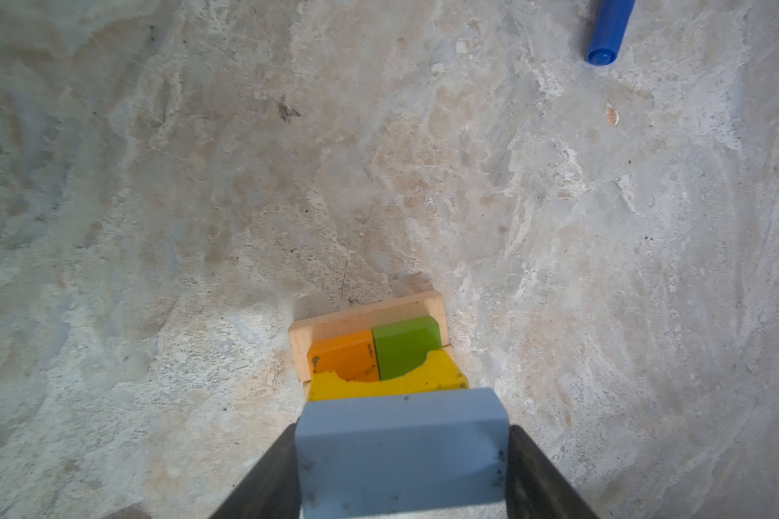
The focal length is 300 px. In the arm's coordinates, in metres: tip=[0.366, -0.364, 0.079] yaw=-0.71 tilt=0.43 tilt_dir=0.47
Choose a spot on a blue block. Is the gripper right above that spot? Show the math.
Blue block: at (408, 452)
Going straight down, the gripper lands at: (397, 441)
Error right in the picture ≈ 0.003 m
Error up in the picture ≈ 0.000 m
Picture right, in the arm's axes = (cos(yaw), sin(yaw)) = (cos(-0.71), sin(-0.71)) = (0.758, -0.652)
Picture up, in the arm's axes = (-sin(yaw), cos(yaw)) = (0.652, 0.758)
Move = error right × picture right + error up × picture up = 0.003 × (0.758, -0.652) + 0.000 × (0.652, 0.758) = (0.002, -0.002) m
New position = tip + move = (0.366, -0.364) + (0.002, -0.002) = (0.368, -0.366) m
Distance to move = √(0.002² + (-0.002)²) = 0.003 m
Lined up (within 0.02 m)? 0.003 < 0.02, so yes
